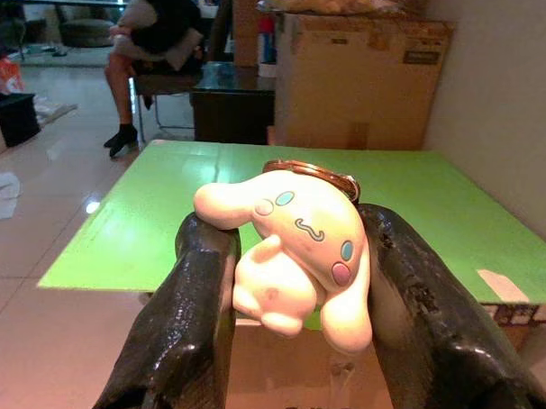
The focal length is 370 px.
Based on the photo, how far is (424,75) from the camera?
2.509ft

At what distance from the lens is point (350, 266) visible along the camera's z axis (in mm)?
79

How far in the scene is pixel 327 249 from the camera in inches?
3.07

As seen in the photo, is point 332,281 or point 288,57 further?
point 288,57

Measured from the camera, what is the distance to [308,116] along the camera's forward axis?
0.788 m

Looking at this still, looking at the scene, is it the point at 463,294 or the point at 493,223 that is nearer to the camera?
the point at 463,294

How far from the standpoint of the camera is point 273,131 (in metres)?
1.101

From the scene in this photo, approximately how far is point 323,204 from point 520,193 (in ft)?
2.023

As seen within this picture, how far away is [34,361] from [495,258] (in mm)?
1010

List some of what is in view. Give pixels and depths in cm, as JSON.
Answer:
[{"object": "keys", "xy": [291, 249], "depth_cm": 8.1}]

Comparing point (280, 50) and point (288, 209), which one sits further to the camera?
point (280, 50)

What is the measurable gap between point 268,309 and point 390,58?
0.770 m

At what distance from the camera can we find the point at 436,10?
2.602ft

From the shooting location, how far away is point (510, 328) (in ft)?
1.465

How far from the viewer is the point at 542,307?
403mm

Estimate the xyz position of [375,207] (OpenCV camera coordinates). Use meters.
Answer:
(0.026, 0.001, 0.091)

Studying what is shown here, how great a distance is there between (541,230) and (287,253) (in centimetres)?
59.2

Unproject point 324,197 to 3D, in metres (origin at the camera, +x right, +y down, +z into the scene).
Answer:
(0.011, -0.001, 0.080)
